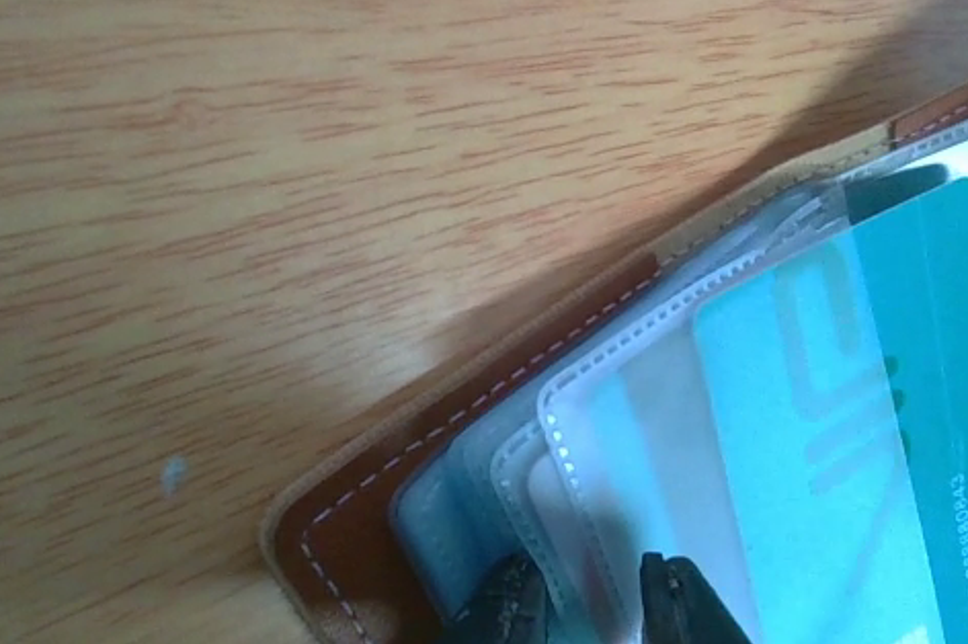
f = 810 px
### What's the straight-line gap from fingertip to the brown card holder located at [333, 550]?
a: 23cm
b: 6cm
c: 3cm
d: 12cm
c

